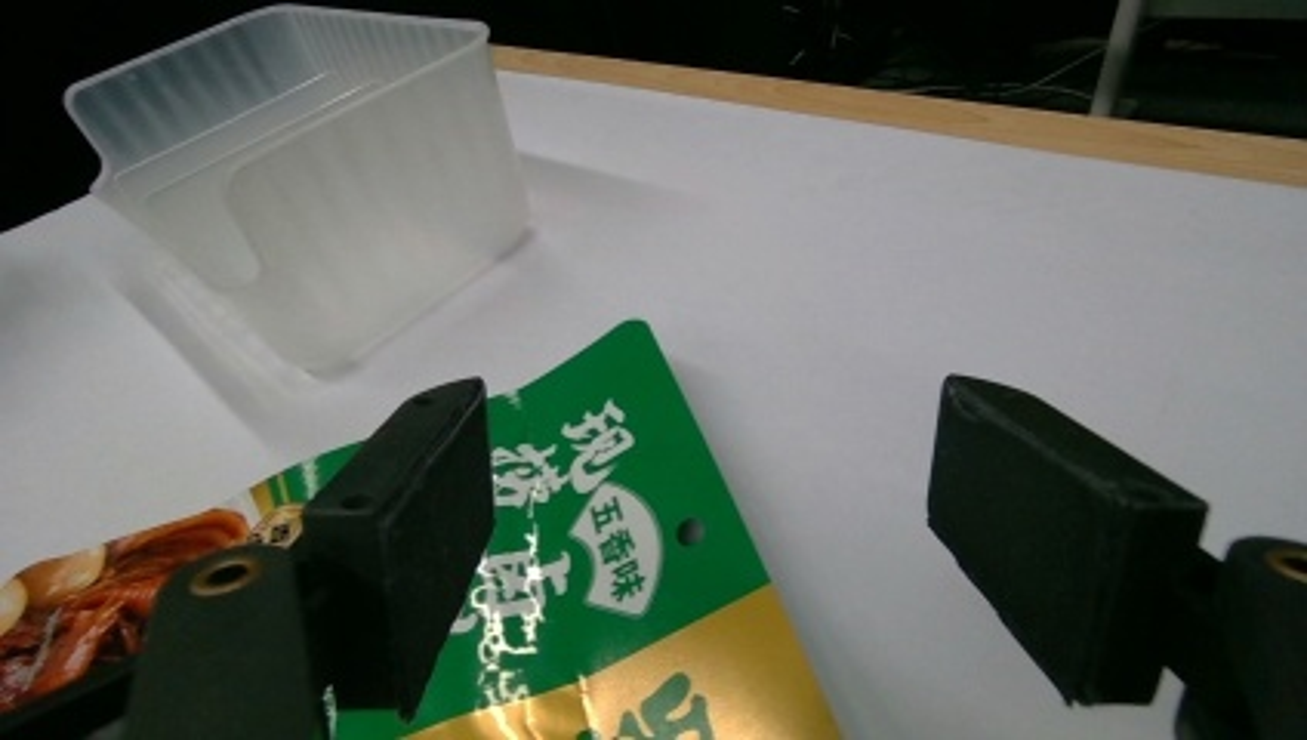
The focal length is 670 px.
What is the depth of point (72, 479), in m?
0.27
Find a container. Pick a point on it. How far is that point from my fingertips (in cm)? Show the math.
Where the fingertips would meet: at (705, 408), depth ≈ 11.2 cm
Container: at (300, 140), depth ≈ 22.2 cm
Forward = object depth − fingertip depth = 22.2 − 11.2 = 11.0 cm
Right of the fingertips ≈ -12.6 cm
Down from the fingertips ≈ -8.3 cm
Distance = √(forward² + right² + down²) = √(11.0² + (-12.6)² + (-8.3)²) = 18.7 cm
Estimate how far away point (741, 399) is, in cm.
22.4
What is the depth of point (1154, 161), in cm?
28.5
